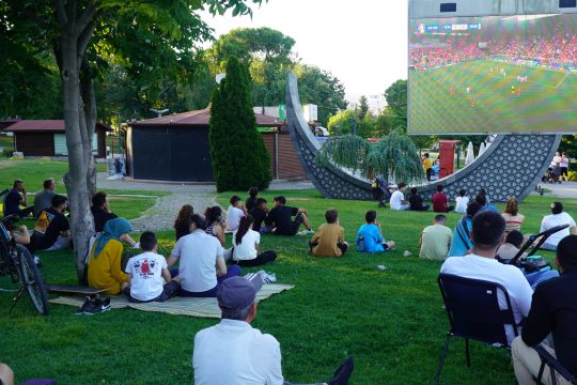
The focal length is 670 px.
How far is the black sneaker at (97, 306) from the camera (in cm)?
770.3
